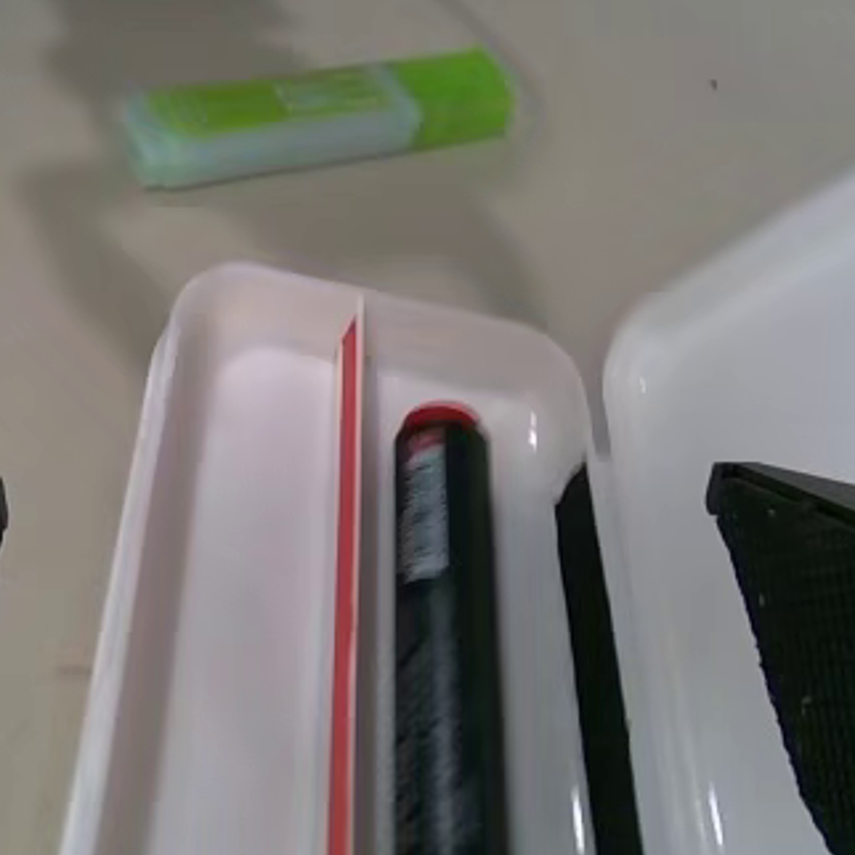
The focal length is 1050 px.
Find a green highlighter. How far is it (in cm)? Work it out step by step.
Location: (200, 134)
Endpoints: (314, 72), (325, 164)
Span in pixels = √((325 − 314)² + (164 − 72)²) = 93 px
Physical span ≈ 2.4 cm
Depth = focal length × physical span ÷ span in pixels = 1050 × 2.4 ÷ 93 = 27.1 cm
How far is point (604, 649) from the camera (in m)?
0.188
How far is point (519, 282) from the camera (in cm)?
26.1
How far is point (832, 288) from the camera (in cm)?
18.8
